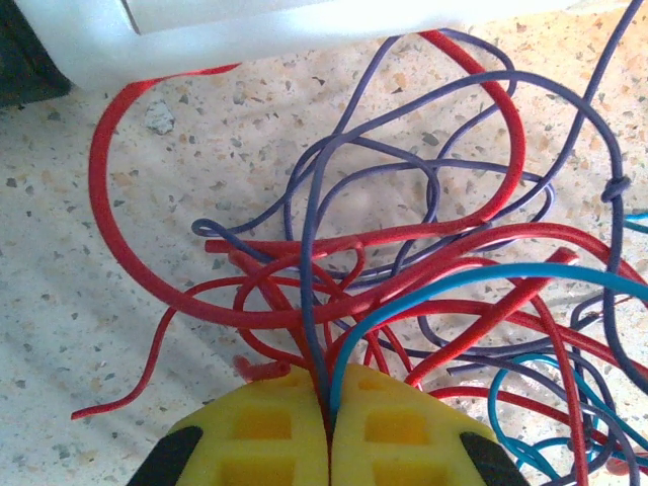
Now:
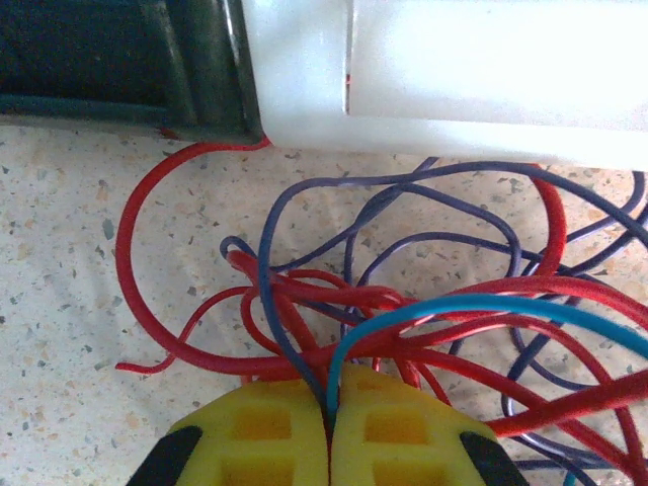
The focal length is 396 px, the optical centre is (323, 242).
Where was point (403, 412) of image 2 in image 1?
on the gripper
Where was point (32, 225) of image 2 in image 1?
out of view
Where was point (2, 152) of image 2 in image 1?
out of view
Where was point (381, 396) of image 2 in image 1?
on the gripper
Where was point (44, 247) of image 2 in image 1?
out of view
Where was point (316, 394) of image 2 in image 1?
on the gripper
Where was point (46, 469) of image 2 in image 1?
out of view
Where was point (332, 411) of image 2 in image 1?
on the gripper
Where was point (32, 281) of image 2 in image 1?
out of view
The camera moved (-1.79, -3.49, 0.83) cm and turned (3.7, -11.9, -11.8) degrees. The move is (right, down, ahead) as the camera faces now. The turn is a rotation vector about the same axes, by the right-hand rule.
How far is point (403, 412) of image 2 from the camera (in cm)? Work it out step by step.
Match in image 1: it moves with the camera, so can't triangulate
Estimated depth ≈ 6.9 cm
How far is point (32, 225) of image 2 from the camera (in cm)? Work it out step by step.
Match in image 1: out of view, so can't triangulate
Estimated depth ≈ 11.0 cm
